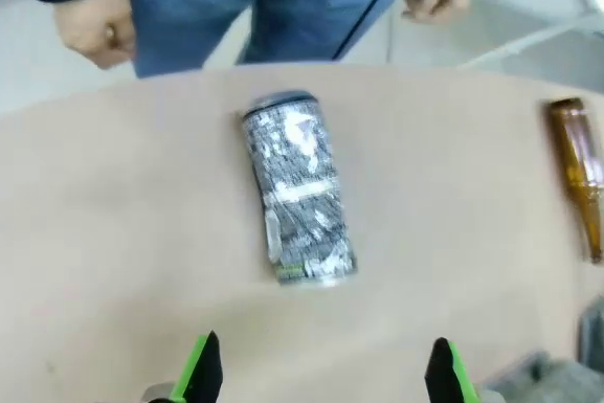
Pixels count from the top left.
The dark can: how long, in millimeters? -> 111 mm
Work out how far the brown bottle is from the camera's viewpoint. (in millimeters) -> 331 mm
I'd like the distance from the camera to the dark can. (in millimeters) -> 207 mm
